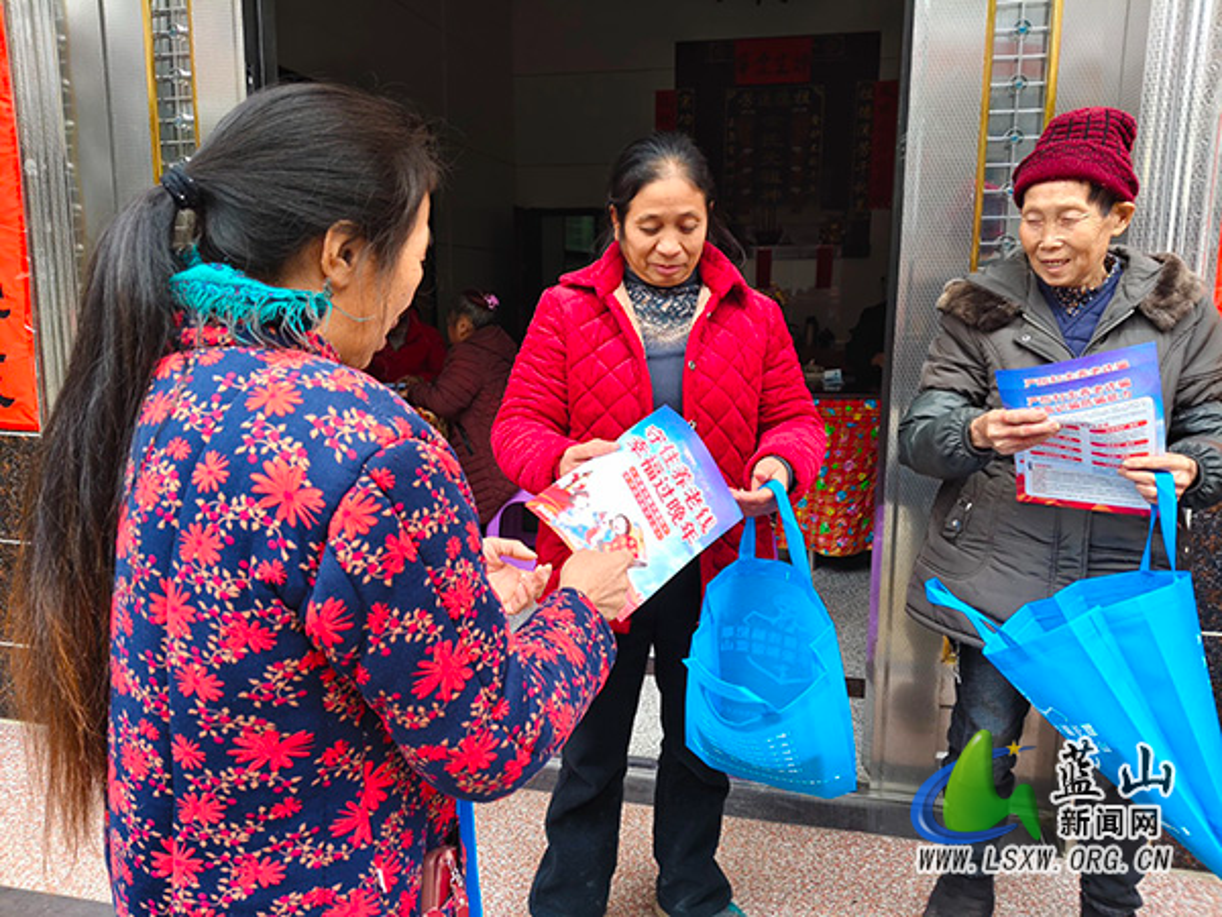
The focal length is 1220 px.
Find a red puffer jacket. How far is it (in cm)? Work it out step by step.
Location: (616, 384)
Opposite edges: (510, 384), (807, 392)
Size in pixels = sqrt((807 - 510)^2 + (392 - 384)^2) = 297 px
Physical size ≈ 51.9 cm
Distance from the camera = focal length * physical size / size in pixels = 1220 * 51.9 / 297 = 213.2 cm
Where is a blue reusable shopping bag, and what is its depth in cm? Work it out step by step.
Location: (768, 673)
Opposite edges: (772, 481), (785, 787)
Size in pixels = sqrt((785 - 772)^2 + (787 - 481)^2) = 306 px
Physical size ≈ 49.4 cm
Distance from the camera = focal length * physical size / size in pixels = 1220 * 49.4 / 306 = 197.0 cm
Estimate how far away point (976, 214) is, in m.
2.455
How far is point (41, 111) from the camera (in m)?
2.815
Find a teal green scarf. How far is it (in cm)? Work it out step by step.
Location: (247, 300)
Opposite edges: (170, 282), (324, 318)
Size in pixels = sqrt((324 - 170)^2 + (318 - 282)^2) = 158 px
Physical size ≈ 16.9 cm
Distance from the camera = focal length * physical size / size in pixels = 1220 * 16.9 / 158 = 130.5 cm
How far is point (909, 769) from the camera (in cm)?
270.5
